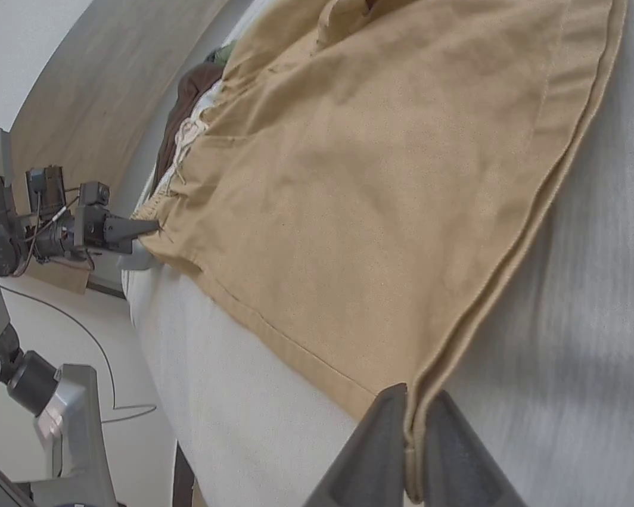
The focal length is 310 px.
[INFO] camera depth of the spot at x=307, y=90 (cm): 23.8
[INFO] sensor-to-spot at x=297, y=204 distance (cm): 19.8
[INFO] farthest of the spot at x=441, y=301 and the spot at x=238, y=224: spot at x=238, y=224
